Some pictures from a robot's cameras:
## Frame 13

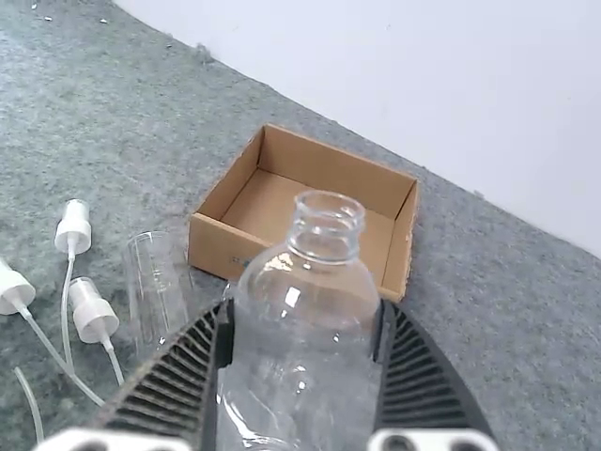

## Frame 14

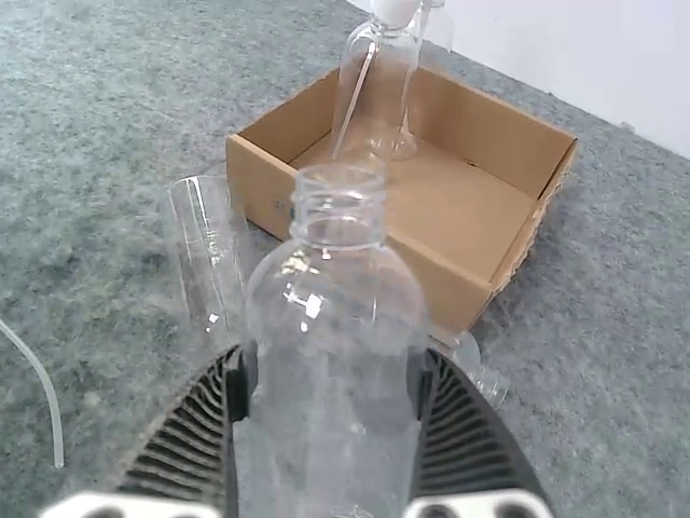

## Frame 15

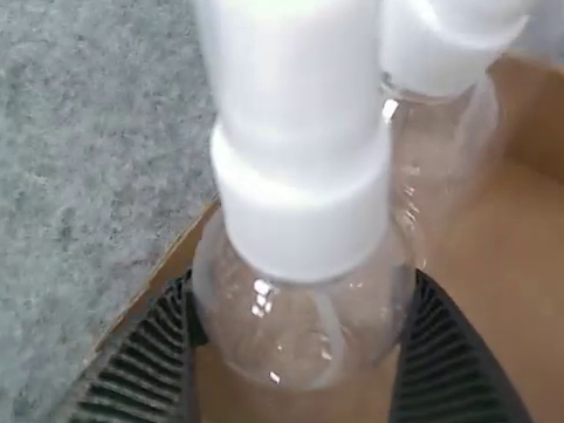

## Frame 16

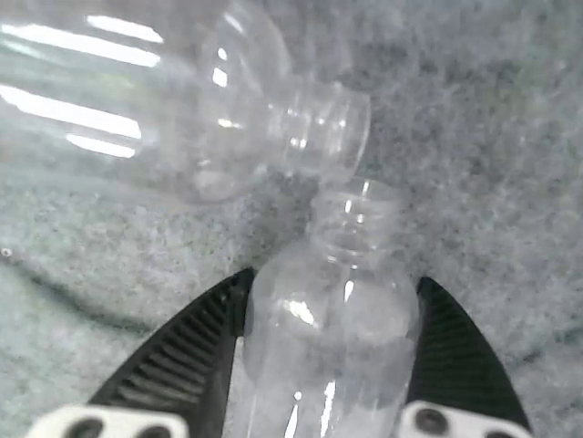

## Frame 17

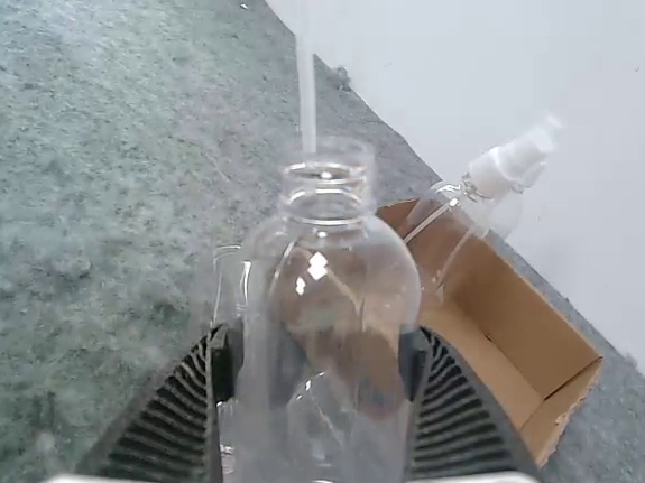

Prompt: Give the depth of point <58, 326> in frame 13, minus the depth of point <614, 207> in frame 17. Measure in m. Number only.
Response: -0.147

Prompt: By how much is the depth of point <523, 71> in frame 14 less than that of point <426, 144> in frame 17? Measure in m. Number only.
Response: 0.084

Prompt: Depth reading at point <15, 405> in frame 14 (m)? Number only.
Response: 0.205

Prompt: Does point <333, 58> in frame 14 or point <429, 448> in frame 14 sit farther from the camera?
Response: point <333, 58> in frame 14

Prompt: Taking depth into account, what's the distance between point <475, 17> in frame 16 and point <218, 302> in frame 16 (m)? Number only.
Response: 0.092

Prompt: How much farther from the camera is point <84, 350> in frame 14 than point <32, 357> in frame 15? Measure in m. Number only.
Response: 0.040

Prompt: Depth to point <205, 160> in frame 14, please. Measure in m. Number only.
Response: 0.316

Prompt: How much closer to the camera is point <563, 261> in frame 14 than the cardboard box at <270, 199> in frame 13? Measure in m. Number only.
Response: 0.114

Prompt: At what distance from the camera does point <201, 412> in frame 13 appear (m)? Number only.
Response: 0.085

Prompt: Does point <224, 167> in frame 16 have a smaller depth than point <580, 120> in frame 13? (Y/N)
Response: Y.

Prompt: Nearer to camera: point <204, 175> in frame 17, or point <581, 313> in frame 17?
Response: point <204, 175> in frame 17

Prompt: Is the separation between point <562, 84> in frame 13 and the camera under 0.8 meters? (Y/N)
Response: Y.

